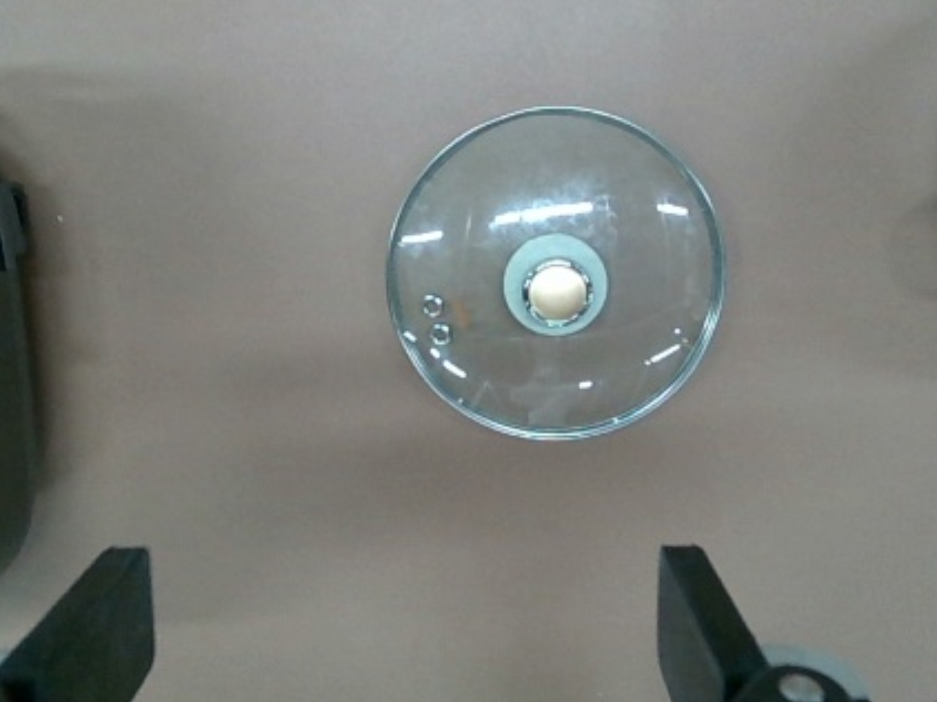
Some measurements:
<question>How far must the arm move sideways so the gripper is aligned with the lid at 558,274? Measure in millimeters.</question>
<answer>Roughly 74 millimeters to the right.</answer>
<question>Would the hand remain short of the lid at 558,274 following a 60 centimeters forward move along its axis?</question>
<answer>No</answer>
